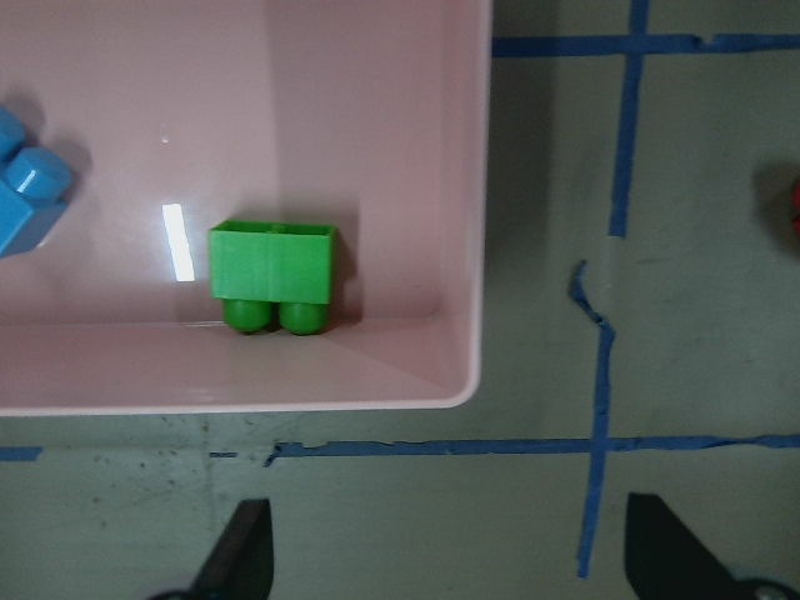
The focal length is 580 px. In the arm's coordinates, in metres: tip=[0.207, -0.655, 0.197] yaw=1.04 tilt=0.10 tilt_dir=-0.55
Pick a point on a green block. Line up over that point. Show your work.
Green block: at (279, 263)
Spot straight below the gripper: (428, 367)
Gap right in the picture ≈ -0.076 m
Gap up in the picture ≈ 0.047 m
Picture right, in the arm's axes = (cos(yaw), sin(yaw)) = (cos(1.04), sin(1.04)) = (0.506, 0.862)
Picture up, in the arm's axes = (-sin(yaw), cos(yaw)) = (-0.862, 0.506)
Move = gap right · picture right + gap up · picture up = -0.076 · (0.506, 0.862) + 0.047 · (-0.862, 0.506) = (-0.079, -0.042) m
Goal = tip + move = (0.207, -0.655) + (-0.079, -0.042) = (0.128, -0.697) m
Distance to move = √((-0.079)² + (-0.042)²) = 0.089 m
Lined up before the move (within 0.02 m)? 0.089 ≥ 0.02, so no
